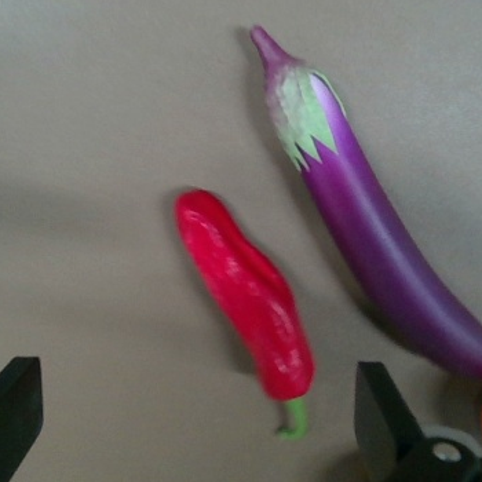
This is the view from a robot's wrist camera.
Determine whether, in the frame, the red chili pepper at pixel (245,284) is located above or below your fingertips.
Above.
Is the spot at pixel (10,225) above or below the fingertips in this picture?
Above.
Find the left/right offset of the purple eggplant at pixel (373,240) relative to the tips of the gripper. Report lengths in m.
Right: 0.086 m.
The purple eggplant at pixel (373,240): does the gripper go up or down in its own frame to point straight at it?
Up.
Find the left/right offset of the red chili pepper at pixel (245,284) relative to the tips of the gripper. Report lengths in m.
Right: 0.017 m.
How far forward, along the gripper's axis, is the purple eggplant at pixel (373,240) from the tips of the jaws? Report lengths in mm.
Approx. 127 mm.
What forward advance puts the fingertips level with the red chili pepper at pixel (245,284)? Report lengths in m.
Approx. 0.127 m.
